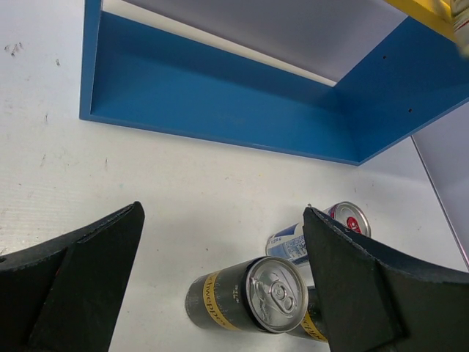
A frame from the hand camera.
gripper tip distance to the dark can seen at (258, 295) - 9.2 centimetres.
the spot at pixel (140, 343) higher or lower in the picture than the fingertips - Lower.
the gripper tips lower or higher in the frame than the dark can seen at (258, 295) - Higher.
